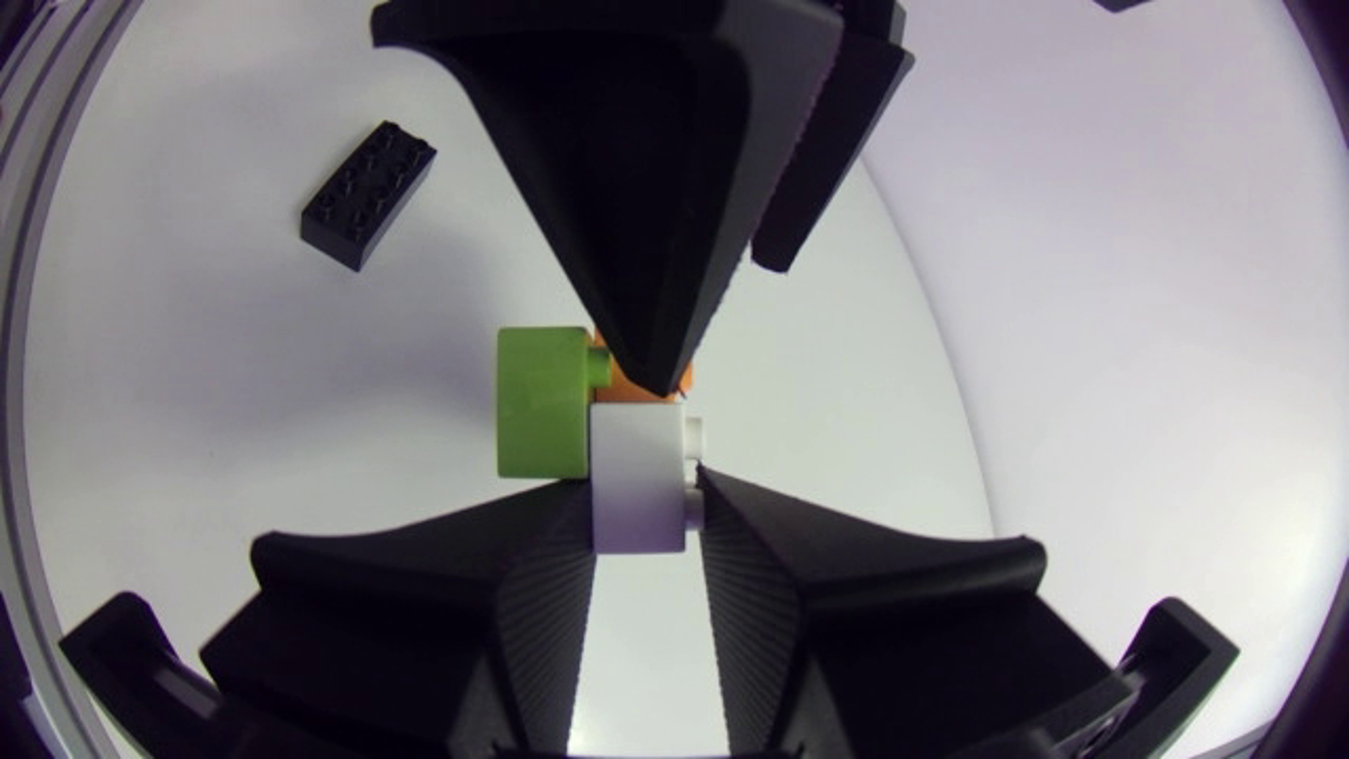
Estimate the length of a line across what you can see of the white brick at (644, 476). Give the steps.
Real size ≈ 3.6 cm
Edge pixels: (644, 403), (644, 553)
Size in the image = 553 − 403 = 150 px
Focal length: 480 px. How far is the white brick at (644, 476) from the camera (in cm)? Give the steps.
Depth = focal length × real size ÷ size in the image = 480 × 3.6 ÷ 150 = 11.5 cm
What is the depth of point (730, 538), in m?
0.082
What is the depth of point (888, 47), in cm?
9.1
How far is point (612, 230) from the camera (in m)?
0.072
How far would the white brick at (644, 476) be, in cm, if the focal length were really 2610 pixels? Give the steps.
Depth = focal length × real size ÷ size in the image = 2610 × 3.6 ÷ 150 = 62.6 cm
